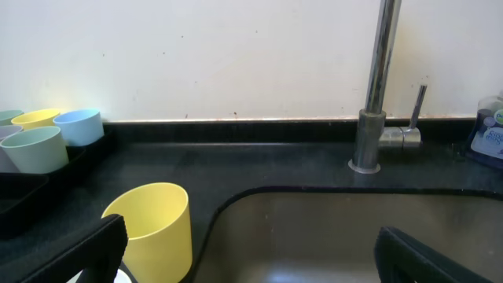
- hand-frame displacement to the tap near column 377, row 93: 172 mm to the right; 32 mm down; 282 mm forward
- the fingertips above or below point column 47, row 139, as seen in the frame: below
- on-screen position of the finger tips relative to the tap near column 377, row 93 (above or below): below
